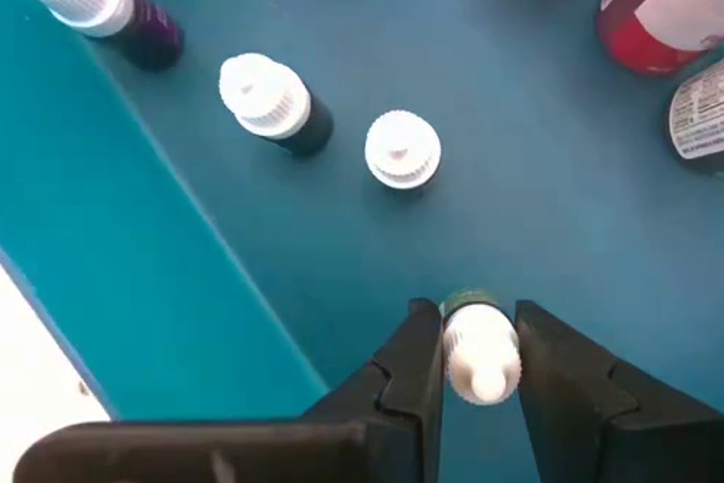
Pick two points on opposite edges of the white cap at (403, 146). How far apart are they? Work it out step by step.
Actual size ~ 1.8 cm
Edge pixels: (403, 110), (403, 188)
Size in the image = 188 - 110 = 78 px
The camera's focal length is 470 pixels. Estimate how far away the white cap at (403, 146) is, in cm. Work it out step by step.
Depth = focal length * actual size / size in the image = 470 * 1.8 / 78 = 10.8 cm
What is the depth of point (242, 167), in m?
0.149
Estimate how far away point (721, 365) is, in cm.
15.1
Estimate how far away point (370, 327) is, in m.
0.150
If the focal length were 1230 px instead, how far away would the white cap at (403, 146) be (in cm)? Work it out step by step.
Depth = focal length * actual size / size in the image = 1230 * 1.8 / 78 = 28.4 cm
